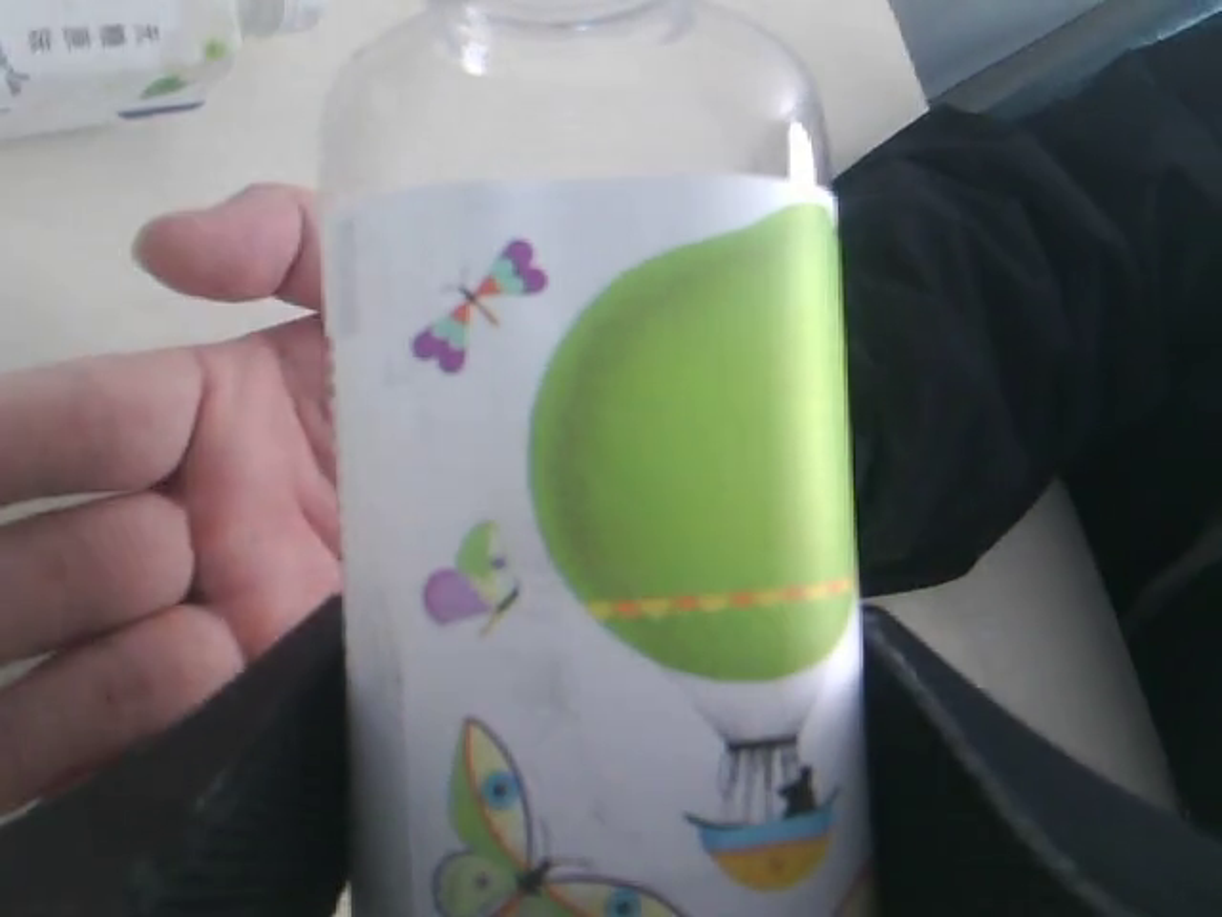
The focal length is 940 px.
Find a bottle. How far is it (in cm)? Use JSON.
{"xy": [587, 323], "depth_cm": 9.1}
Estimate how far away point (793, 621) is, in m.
0.092
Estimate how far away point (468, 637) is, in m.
0.088
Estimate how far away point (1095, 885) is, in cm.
6.3
